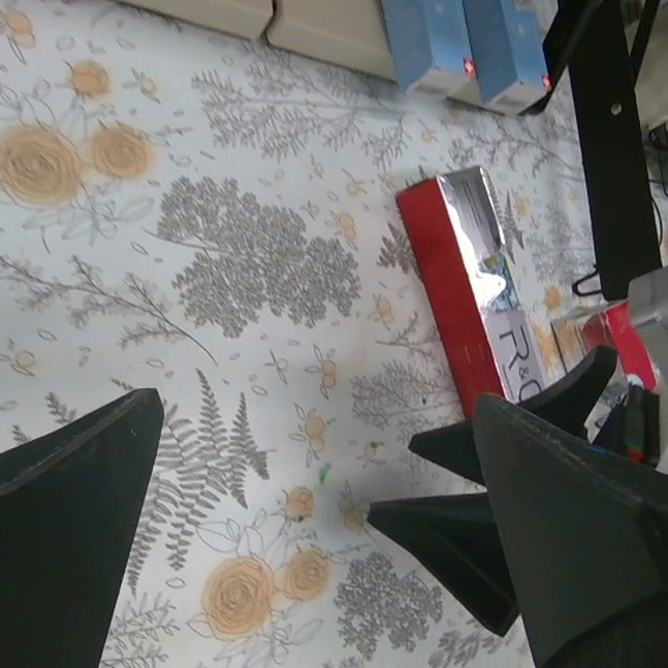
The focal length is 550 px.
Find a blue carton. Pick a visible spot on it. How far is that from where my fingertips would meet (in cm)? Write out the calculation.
Where the fingertips would meet: pixel (315, 405), depth ≈ 14.9 cm
Blue carton: pixel (429, 41), depth ≈ 32.5 cm
Ahead = object depth − fingertip depth = 32.5 − 14.9 = 17.6 cm
Right of the fingertips ≈ 6.7 cm
Down from the fingertips ≈ -19.7 cm
Distance = √(ahead² + right² + down²) = √(17.6² + 6.7² + (-19.7)²) = 27.3 cm
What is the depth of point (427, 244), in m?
0.366
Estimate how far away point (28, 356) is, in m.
0.246
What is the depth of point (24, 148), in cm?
25.5
